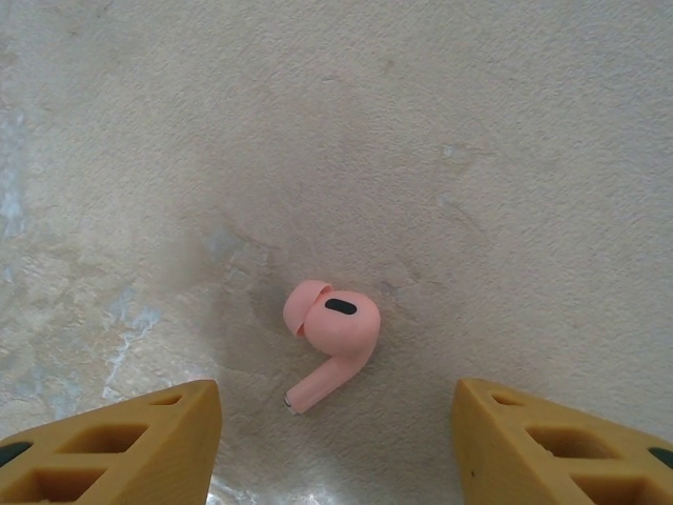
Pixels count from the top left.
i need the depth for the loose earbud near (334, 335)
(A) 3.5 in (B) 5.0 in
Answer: (A)
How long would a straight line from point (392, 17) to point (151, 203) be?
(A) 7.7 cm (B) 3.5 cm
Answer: (A)
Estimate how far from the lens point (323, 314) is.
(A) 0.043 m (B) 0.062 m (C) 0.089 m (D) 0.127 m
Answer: (C)
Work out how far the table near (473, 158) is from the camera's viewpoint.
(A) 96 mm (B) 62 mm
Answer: (A)
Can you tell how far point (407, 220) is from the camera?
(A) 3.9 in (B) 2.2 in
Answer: (A)
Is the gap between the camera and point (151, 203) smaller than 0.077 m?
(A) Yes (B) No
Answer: (B)
